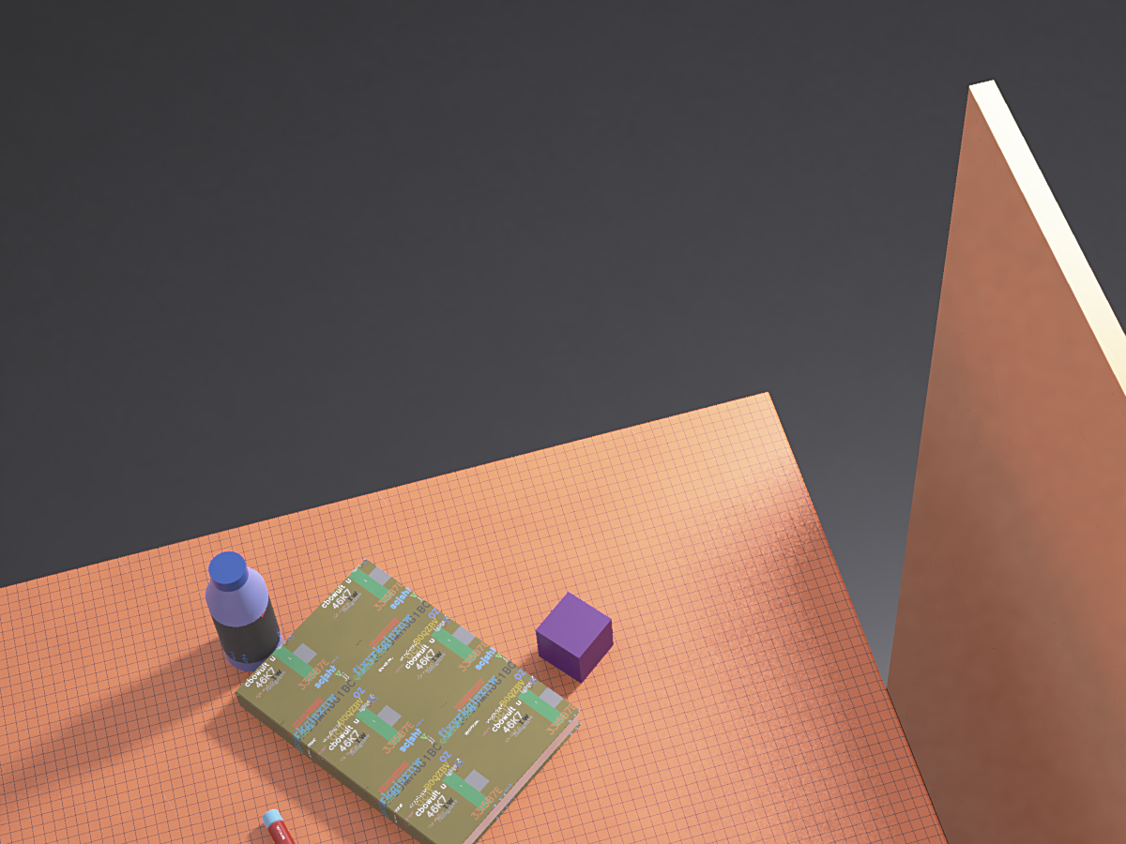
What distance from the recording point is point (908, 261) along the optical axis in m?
2.98

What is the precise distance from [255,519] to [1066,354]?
1.32m

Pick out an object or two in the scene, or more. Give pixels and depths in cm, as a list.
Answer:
- bottle [241, 611]: 184.5 cm

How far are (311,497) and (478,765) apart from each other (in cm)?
102.8

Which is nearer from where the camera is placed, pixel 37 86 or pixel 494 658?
pixel 494 658

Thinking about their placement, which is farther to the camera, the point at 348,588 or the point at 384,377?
the point at 384,377

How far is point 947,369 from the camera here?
2061mm

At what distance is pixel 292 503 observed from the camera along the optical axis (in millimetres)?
2816

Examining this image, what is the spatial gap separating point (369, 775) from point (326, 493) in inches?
39.87

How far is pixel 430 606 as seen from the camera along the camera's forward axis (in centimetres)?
192.0

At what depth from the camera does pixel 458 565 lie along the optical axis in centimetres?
196.9

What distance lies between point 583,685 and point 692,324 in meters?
1.10

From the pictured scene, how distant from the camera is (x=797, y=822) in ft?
5.97

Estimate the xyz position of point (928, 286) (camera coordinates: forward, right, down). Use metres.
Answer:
(2.950, 0.466, -0.173)

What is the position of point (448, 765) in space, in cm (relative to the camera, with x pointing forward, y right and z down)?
(183.7, -9.1, 27.3)

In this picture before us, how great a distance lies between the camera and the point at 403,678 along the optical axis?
6.179 ft

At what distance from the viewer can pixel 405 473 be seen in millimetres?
2832

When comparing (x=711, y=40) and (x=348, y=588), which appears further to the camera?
(x=711, y=40)
